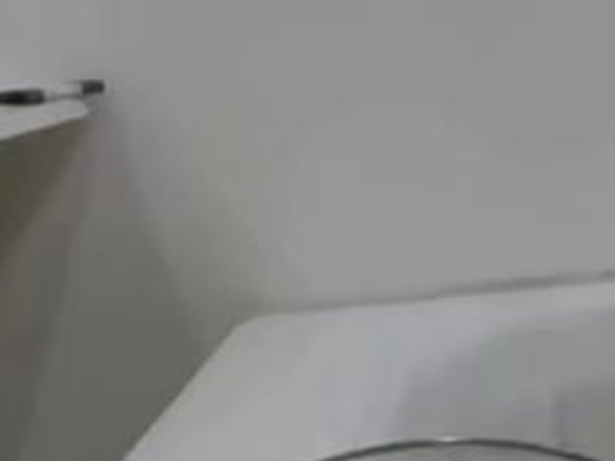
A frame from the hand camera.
Give me the direct distance from pixel (246, 254) to pixel (8, 306). Use m.

0.243

Let me know the depth of pixel (8, 306). Use m.

0.818

What's the straight distance from pixel (348, 40) over to pixel (102, 112)? Use m.

0.223

Estimate the distance between the camera and pixel (83, 231). Use m.

0.778

What depth does the camera see pixel (90, 194) at? Use m.

0.766

Say whether pixel (26, 142) is located less than 2 m from the camera that shot this.

yep

Report the depth value at pixel (102, 112). Use m.

0.742

0.59 m — is pixel (246, 254) closer than that to the camera?

nope

